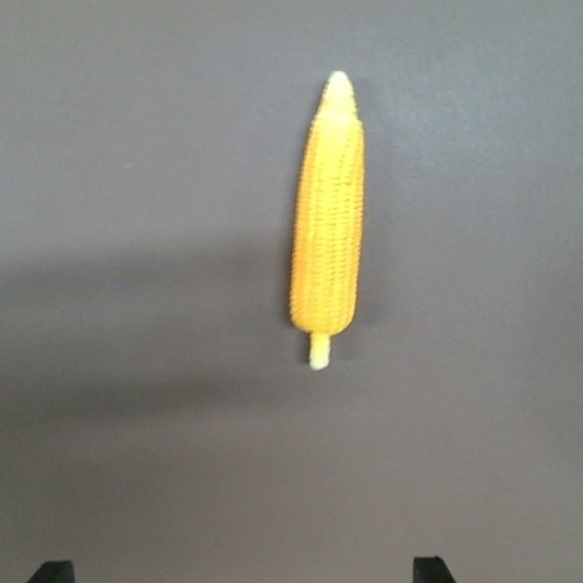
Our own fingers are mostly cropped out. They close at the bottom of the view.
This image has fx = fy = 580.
(1) Left or right: where is the knobbly yellow corn cob relative to the jaws? Answer in a sentence.
Solution: To grasp the knobbly yellow corn cob, the jaws have to slide right.
(2) How far past the fingertips, in the pointing direction, is the knobbly yellow corn cob? Answer in a sentence.
Solution: The approach-axis offset between the TCP and the knobbly yellow corn cob is 254 millimeters.
